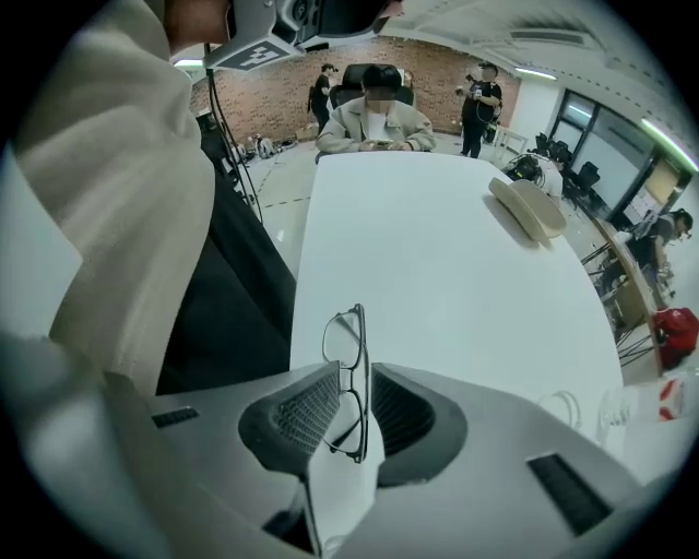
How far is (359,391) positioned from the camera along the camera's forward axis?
140 millimetres

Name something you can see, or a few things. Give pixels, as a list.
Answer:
- low tan shell (526, 206)

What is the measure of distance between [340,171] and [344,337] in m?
0.38

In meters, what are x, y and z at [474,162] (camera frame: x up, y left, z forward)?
(0.413, -0.407, 0.405)

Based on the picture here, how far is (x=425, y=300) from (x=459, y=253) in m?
0.10

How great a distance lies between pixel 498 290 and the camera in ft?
0.58

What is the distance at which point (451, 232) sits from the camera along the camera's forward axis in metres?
0.23

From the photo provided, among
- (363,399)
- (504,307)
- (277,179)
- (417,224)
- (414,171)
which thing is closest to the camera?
(363,399)

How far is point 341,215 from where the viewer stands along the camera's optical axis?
0.26m

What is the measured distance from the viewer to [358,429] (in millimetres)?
121

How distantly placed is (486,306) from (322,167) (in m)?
0.47

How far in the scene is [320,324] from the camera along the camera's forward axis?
0.568ft

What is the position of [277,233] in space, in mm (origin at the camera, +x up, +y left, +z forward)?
(470, 694, 1399)

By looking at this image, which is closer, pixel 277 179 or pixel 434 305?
pixel 434 305

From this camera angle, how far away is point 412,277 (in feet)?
0.64

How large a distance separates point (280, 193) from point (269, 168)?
1.20 meters

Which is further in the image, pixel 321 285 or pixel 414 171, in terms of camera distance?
pixel 414 171

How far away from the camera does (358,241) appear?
0.755ft
